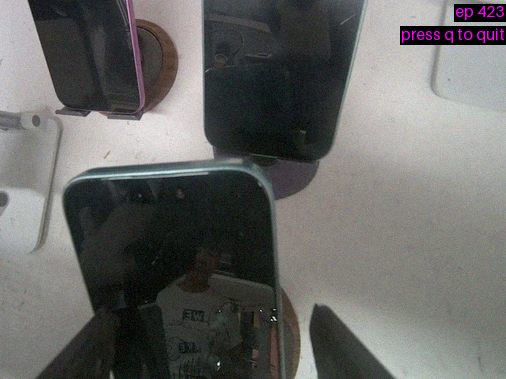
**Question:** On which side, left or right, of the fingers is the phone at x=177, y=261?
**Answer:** Left

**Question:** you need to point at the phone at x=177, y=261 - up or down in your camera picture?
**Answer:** Up

